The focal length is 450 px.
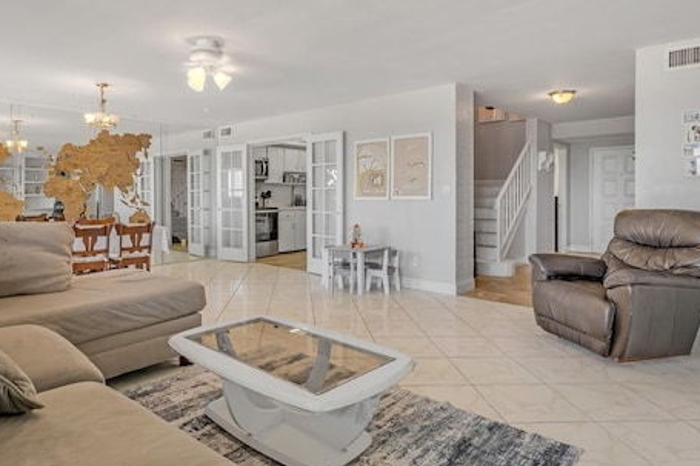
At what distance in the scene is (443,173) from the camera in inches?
206

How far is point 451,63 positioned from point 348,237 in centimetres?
275

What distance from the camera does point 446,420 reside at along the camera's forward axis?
240 cm

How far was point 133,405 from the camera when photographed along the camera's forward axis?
1.47 meters

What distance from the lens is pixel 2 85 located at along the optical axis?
15.1ft

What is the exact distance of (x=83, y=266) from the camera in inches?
180

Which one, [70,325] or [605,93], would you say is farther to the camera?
[605,93]

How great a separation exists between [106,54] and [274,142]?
11.6 ft

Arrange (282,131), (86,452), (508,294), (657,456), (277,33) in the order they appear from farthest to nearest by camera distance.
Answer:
1. (282,131)
2. (508,294)
3. (277,33)
4. (657,456)
5. (86,452)

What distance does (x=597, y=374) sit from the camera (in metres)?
3.09

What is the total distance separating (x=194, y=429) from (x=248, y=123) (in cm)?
596

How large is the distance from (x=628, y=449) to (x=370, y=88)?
4113 millimetres

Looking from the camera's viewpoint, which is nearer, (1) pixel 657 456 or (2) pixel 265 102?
(1) pixel 657 456

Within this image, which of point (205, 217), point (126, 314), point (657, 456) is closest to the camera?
point (657, 456)

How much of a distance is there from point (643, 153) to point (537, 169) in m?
3.29

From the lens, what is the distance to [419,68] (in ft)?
14.4

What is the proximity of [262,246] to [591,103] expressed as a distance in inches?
223

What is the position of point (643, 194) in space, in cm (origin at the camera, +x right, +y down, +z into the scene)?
(249, -35, 408)

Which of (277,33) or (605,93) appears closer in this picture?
(277,33)

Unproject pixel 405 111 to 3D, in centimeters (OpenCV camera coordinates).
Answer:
(66, -150, 549)

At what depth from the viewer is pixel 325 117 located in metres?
6.31

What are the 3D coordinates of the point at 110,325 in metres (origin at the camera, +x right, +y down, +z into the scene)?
(-1.40, 0.53, 2.56)

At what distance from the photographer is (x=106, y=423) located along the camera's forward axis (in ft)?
4.34
